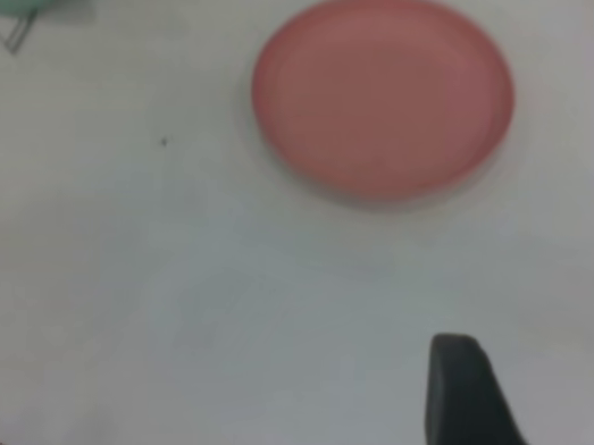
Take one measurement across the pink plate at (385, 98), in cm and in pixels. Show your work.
Actual span ≈ 19.7 cm
Edges: (253, 96), (513, 96)
Span in the image = 513 - 253 = 260 px
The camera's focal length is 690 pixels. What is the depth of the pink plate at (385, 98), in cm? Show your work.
Depth = focal length * actual span / span in the image = 690 * 19.7 / 260 = 52.3 cm
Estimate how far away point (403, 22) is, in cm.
57.3
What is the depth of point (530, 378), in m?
0.433
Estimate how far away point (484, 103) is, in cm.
52.9
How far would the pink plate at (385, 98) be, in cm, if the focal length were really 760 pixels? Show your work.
Depth = focal length * actual span / span in the image = 760 * 19.7 / 260 = 57.6 cm
